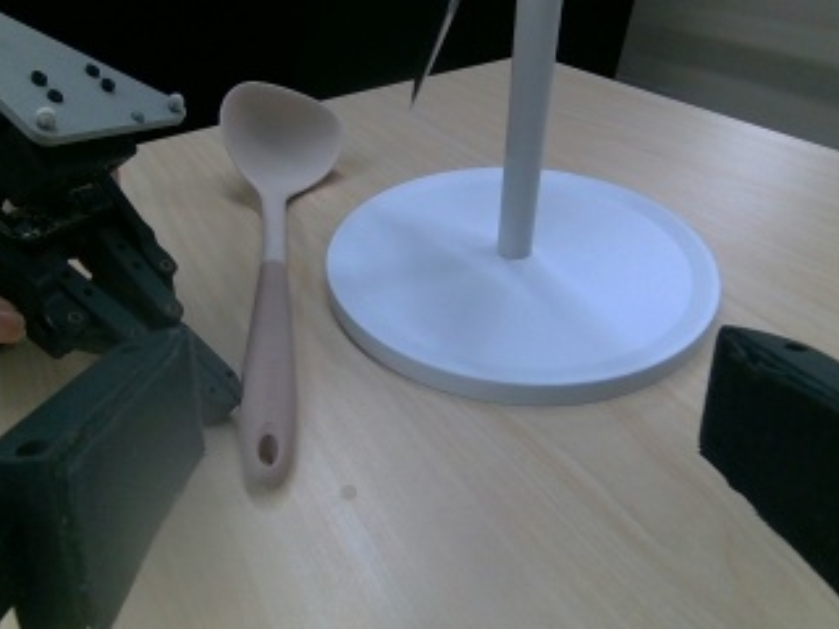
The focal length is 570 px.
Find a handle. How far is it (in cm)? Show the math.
Position in the image: (266, 412)
Edges: (242, 373), (294, 373)
Size in the image = 294 - 242 = 52 px
Actual size ≈ 2.2 cm
Depth = focal length · actual size / size in the image = 570 · 2.2 / 52 = 24.1 cm
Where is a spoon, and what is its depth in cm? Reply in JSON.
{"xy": [281, 129], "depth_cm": 41.2}
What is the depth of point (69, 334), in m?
0.207
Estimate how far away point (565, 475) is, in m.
0.215
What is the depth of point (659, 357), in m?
0.245
